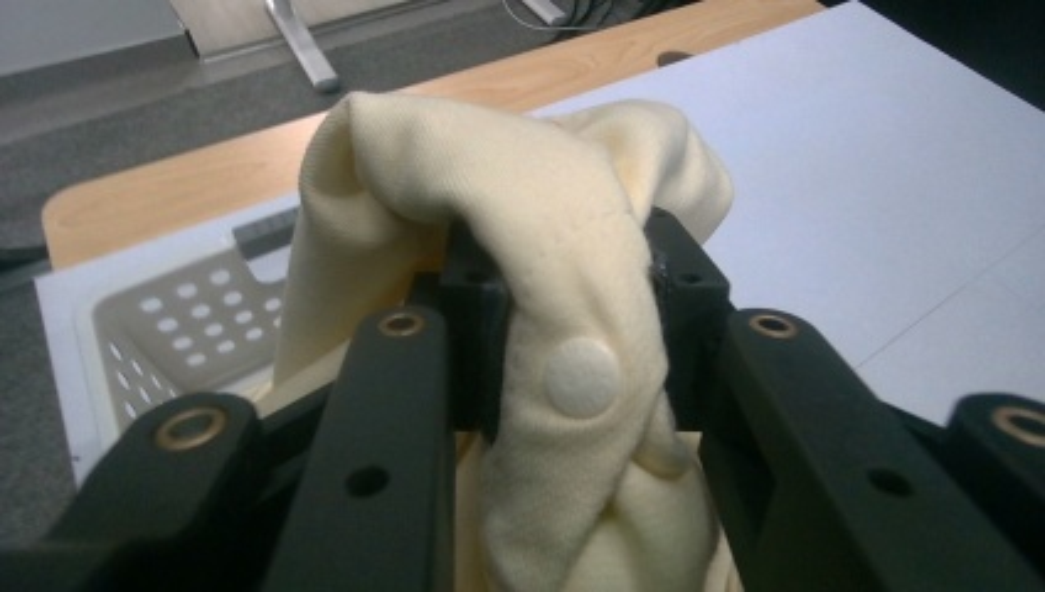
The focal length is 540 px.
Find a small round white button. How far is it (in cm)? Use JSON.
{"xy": [582, 371], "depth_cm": 7.7}
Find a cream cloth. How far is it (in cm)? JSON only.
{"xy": [585, 516], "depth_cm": 7.8}
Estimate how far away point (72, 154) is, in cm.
128.4
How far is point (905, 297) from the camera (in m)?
0.37
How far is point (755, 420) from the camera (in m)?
0.07
